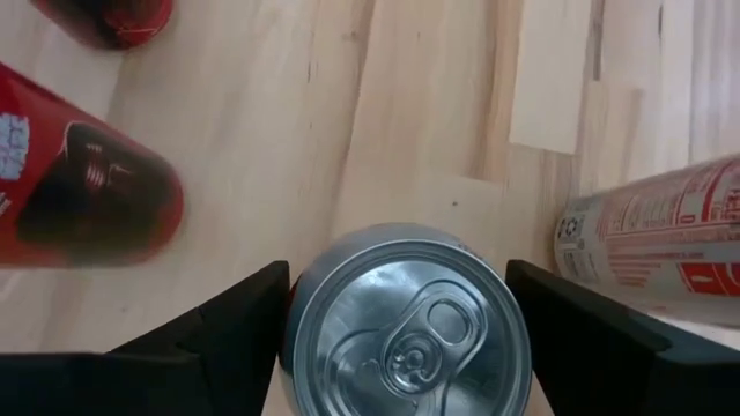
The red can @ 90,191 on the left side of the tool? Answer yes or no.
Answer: Yes.
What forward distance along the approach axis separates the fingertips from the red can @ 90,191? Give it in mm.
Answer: ~25 millimetres.
